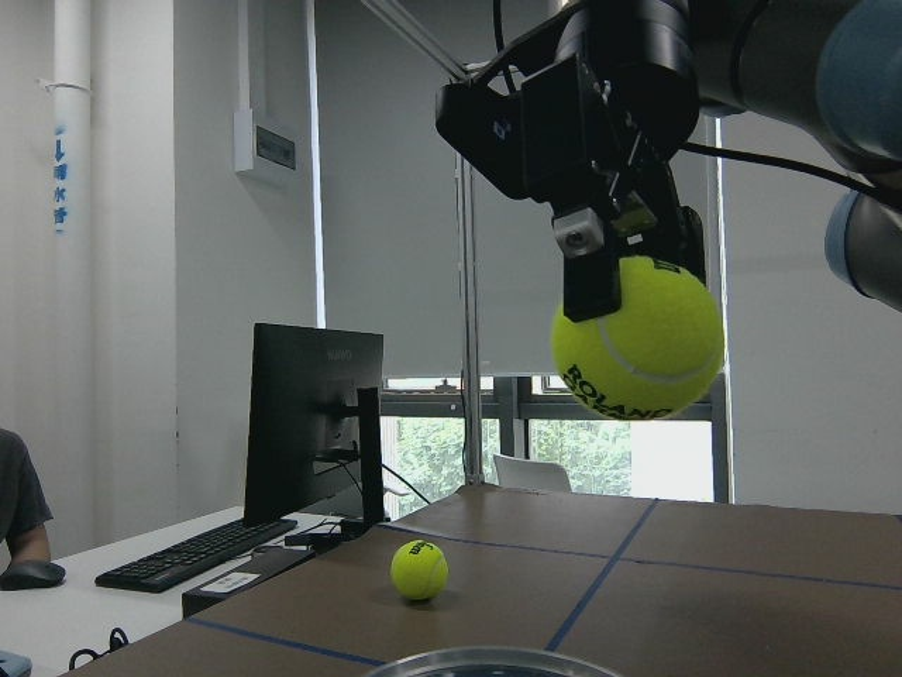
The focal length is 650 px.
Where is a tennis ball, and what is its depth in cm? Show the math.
Location: (637, 363)
Opposite edges: (575, 394), (708, 291)
Size in the image = √((708 − 575)² + (394 − 291)²) = 168 px
True size ≈ 6.5 cm
Depth = focal length × true size / size in the image = 650 × 6.5 / 168 = 25.1 cm
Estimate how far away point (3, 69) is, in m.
2.44
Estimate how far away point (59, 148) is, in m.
2.34
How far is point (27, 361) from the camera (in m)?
2.47
